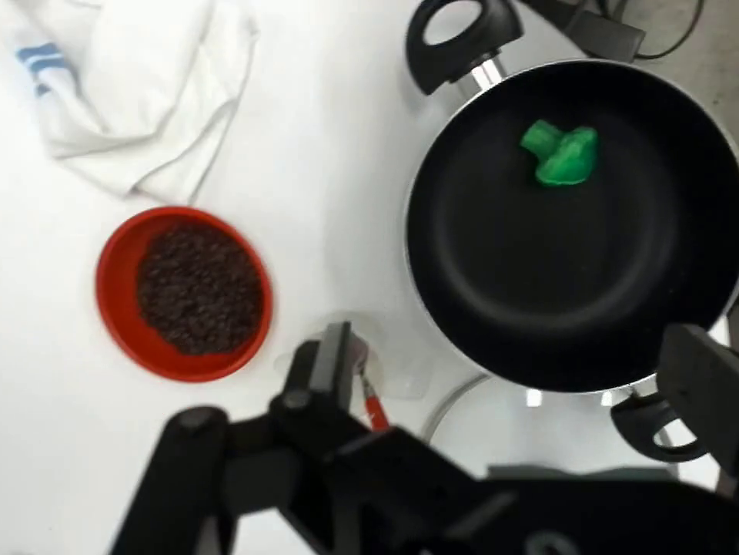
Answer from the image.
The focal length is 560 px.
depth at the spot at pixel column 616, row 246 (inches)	20
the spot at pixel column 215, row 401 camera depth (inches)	23
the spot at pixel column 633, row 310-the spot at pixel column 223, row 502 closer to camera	spot at pixel column 223, row 502
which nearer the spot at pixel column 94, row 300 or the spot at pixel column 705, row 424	spot at pixel column 705, row 424
